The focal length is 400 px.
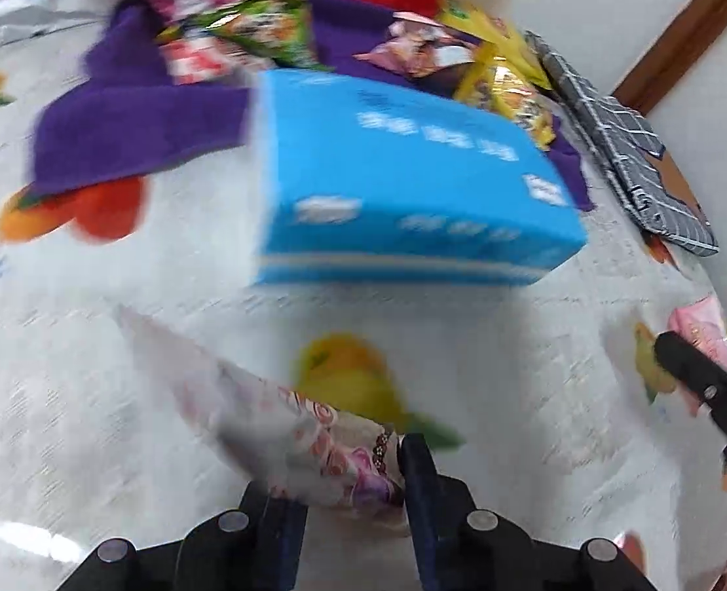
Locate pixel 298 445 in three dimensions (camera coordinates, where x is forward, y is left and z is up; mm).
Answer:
(90, 16, -35)

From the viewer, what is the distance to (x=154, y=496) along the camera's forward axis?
106mm

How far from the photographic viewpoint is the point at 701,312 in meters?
0.148

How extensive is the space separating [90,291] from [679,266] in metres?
0.518

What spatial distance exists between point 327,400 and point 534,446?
0.330 ft

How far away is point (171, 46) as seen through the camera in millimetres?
191

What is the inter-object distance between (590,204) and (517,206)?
0.205 meters

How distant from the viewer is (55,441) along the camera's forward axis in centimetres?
10.3

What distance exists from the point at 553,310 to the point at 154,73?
10.75 inches

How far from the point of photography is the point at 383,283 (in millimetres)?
186

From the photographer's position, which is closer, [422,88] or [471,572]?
[471,572]

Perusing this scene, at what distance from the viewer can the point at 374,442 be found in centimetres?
10.4

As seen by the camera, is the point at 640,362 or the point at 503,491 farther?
the point at 640,362

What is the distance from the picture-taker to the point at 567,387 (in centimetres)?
19.5

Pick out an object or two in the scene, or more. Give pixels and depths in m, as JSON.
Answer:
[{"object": "white floral packet", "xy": [271, 419], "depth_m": 0.088}]

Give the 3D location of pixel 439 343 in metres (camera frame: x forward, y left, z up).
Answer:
(0.181, -0.035, -0.022)

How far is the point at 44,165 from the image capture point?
14.5 centimetres

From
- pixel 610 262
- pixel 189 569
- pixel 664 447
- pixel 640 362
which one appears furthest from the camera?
pixel 610 262
